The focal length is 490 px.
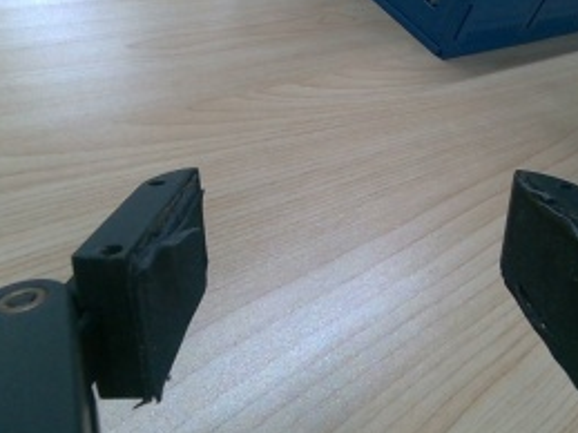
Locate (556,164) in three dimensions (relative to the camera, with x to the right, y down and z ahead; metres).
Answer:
(0.156, -0.030, 0.269)

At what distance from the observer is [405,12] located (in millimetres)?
331

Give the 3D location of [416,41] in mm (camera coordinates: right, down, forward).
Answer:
(88, -121, 326)

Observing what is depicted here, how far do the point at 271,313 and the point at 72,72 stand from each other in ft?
0.505

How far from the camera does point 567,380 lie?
0.180 metres

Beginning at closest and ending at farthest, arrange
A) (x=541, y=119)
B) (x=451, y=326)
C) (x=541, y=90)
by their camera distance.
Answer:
(x=451, y=326) → (x=541, y=119) → (x=541, y=90)

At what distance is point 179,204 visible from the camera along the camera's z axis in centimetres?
9.4

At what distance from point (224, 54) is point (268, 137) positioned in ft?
0.222

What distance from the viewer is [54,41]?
250mm

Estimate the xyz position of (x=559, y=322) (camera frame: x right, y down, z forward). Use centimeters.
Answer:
(5.0, 2.0, 8.6)

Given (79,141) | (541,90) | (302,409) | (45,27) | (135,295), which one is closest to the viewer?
(135,295)

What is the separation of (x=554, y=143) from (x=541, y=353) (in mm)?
151

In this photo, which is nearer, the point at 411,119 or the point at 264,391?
the point at 264,391

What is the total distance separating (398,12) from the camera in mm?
334

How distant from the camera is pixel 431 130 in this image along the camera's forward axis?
26.5 cm

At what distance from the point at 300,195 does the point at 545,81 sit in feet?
0.745

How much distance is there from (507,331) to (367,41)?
0.205 meters

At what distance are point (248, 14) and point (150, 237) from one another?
0.841 feet

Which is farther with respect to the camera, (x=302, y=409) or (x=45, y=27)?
(x=45, y=27)

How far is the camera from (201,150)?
0.222 meters

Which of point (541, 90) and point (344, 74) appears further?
point (541, 90)

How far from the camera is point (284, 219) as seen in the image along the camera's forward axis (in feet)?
0.674

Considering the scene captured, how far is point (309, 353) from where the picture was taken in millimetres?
170
